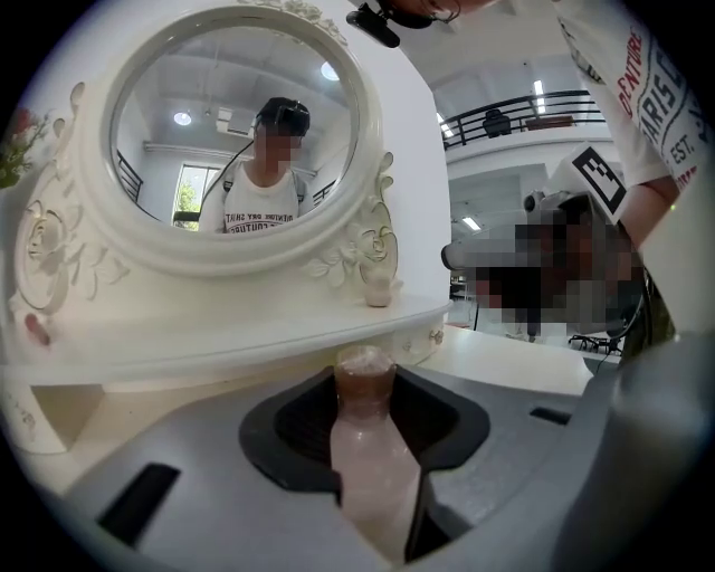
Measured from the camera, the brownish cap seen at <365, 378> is 7.7cm away.
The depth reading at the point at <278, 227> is 20.6cm.
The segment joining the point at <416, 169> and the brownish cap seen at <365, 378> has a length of 58.0cm.
